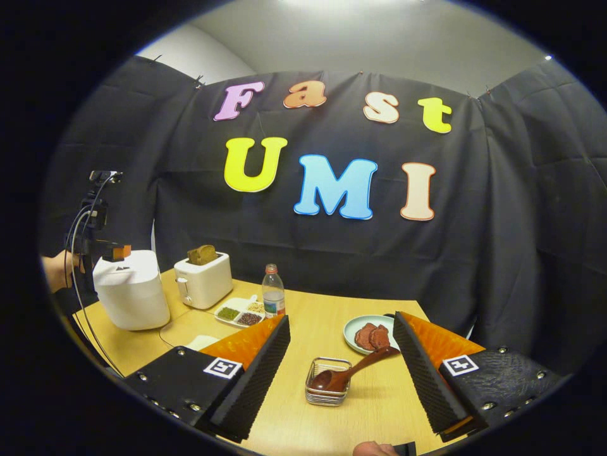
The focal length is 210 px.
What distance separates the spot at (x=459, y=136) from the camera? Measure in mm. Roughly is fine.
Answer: 712
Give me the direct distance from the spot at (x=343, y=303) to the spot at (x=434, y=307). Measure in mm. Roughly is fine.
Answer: 469
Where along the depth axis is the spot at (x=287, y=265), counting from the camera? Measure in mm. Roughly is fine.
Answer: 952
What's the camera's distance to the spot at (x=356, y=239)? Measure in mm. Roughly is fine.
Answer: 871
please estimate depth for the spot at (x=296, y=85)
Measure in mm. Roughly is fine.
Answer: 872
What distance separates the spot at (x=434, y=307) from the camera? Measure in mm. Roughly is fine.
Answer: 735
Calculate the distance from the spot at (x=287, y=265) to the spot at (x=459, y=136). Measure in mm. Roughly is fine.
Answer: 1155
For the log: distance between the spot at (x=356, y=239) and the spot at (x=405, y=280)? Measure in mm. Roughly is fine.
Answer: 319
